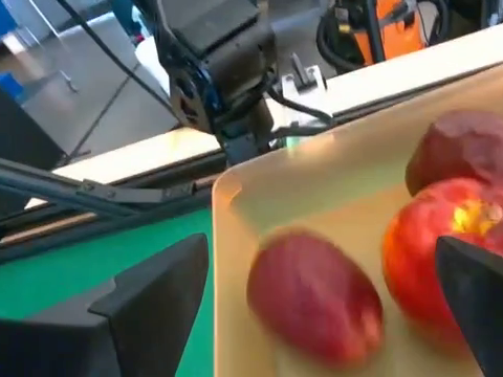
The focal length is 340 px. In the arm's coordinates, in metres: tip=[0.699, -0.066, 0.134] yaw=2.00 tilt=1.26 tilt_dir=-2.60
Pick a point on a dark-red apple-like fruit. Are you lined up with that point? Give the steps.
Dark-red apple-like fruit: at (314, 302)
Where the gripper would land if lowered vertically: (363, 332)
Offset right in the picture ≈ -0.018 m
Offset up in the picture ≈ 0.013 m
Picture right, in the arm's axes = (cos(yaw), sin(yaw)) = (cos(2.00), sin(2.00)) = (-0.416, 0.909)
Picture up, in the arm's axes = (-sin(yaw), cos(yaw)) = (-0.909, -0.416)
Move = offset right × picture right + offset up × picture up = -0.018 × (-0.416, 0.909) + 0.013 × (-0.909, -0.416) = (-0.004, -0.022) m
Target = tip + move = (0.699, -0.066) + (-0.004, -0.022) = (0.695, -0.088) m
Length of the move = √((-0.004)² + (-0.022)²) = 0.022 m
Lined up (within 0.02 m)? 0.022 ≥ 0.02, so no
